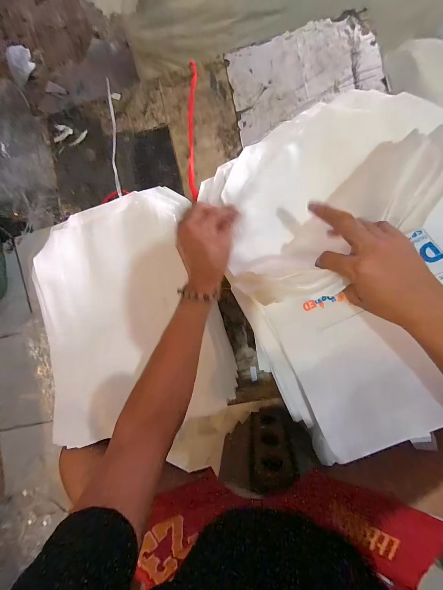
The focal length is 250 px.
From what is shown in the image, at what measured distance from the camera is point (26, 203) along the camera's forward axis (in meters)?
0.991

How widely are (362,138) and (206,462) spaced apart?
1.094 meters

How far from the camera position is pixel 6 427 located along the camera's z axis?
1.047 m

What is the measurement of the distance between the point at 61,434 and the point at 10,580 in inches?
48.90

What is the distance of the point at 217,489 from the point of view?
1.729ft

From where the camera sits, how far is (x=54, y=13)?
1041mm

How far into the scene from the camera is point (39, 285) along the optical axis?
21.16 inches

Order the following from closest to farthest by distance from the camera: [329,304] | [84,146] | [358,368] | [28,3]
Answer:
[358,368] < [329,304] < [84,146] < [28,3]

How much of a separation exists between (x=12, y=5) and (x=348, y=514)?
2053 millimetres

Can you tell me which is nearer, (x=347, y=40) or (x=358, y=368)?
(x=358, y=368)

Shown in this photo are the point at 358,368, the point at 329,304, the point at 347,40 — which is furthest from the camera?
the point at 347,40

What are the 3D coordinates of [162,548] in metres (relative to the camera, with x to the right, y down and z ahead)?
(-0.103, 0.445, 0.442)

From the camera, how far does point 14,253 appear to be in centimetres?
110.2

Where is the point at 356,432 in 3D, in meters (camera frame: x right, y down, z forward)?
(0.183, 0.187, 0.342)

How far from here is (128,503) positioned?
289 millimetres

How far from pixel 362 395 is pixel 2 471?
1509mm

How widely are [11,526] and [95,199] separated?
146.9 centimetres

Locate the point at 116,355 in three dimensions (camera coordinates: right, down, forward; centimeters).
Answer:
(-23.2, 13.5, 55.6)

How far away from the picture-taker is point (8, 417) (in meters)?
1.041

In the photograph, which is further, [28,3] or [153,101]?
[28,3]

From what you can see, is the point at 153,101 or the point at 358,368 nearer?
the point at 358,368

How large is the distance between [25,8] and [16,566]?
2.390m

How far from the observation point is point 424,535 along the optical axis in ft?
1.286
